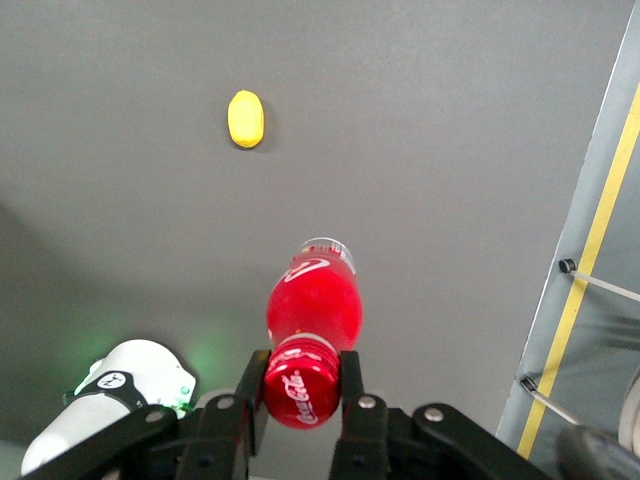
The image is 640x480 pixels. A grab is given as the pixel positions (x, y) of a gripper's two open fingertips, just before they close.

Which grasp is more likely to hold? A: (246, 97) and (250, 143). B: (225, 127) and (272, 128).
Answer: B

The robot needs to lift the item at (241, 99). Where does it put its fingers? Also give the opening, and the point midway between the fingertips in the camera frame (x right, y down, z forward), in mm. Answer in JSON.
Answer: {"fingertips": [[226, 120], [270, 121]], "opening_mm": 69, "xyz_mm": [-118, -185, 594]}

